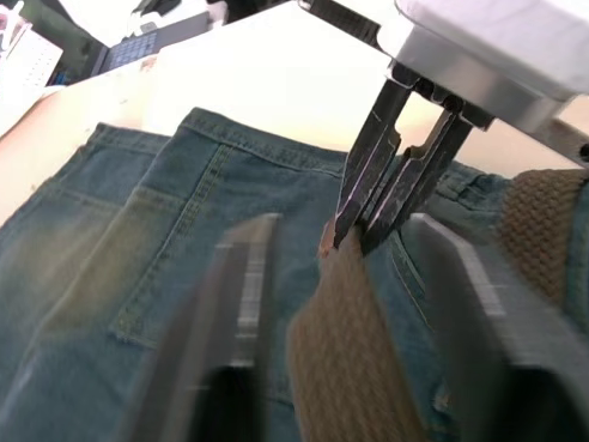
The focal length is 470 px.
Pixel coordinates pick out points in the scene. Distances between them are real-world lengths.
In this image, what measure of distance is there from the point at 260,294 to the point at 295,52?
0.406m

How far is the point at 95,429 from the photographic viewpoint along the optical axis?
0.782 feet

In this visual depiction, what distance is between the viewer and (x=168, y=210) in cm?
32.2

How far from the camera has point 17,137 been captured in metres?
0.511

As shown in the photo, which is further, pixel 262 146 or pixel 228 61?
pixel 228 61

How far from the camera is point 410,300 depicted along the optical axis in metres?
0.221

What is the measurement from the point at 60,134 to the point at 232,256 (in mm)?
474

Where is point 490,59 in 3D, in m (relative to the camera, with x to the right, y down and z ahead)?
(0.041, -0.034, 0.095)

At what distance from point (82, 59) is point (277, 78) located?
0.682 meters

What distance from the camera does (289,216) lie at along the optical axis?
0.297 m

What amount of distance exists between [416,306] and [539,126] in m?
0.124

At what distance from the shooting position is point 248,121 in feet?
1.284

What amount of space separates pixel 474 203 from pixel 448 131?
0.439ft

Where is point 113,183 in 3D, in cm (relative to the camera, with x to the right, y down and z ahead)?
(-14.4, -3.0, 37.8)

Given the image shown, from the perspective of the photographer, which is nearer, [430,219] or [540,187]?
[430,219]

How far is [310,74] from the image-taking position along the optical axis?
405 millimetres

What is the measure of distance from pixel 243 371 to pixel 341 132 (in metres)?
0.295

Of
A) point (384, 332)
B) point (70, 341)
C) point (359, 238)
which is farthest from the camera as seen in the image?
point (70, 341)

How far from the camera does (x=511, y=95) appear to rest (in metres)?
0.100

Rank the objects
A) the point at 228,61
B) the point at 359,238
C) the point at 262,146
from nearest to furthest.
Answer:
the point at 359,238, the point at 262,146, the point at 228,61

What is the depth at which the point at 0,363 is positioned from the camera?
28.8cm

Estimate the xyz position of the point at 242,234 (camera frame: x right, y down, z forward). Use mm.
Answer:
(-9, 2, 86)

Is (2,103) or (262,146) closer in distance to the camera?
(262,146)
